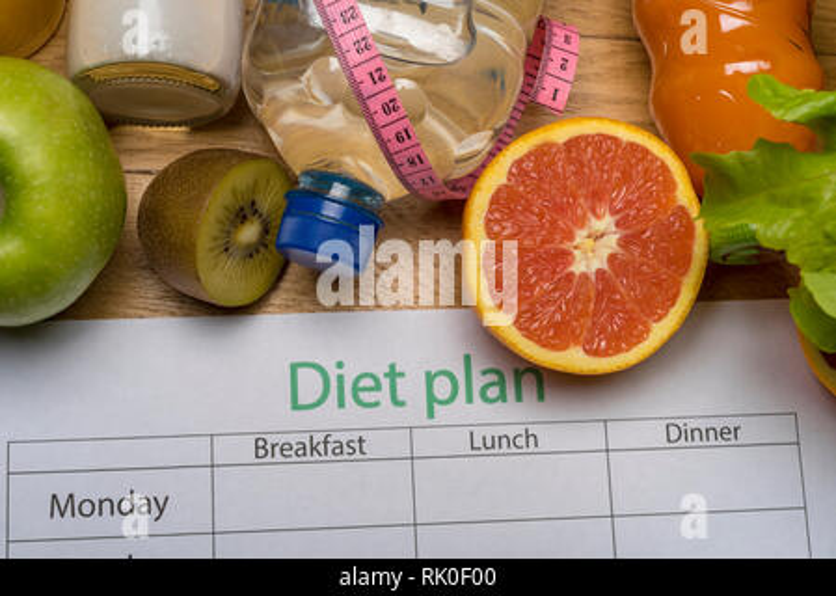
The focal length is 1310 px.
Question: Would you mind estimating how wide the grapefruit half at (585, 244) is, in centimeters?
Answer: 8 centimeters, roughly.

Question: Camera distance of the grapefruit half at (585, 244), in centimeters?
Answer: Roughly 42 centimeters.

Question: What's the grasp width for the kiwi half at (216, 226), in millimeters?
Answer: That'd be about 48 millimeters.

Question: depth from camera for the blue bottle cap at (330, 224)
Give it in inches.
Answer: Looks like 16 inches.

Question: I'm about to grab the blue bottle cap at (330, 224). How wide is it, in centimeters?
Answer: I'd put it at 3 centimeters.

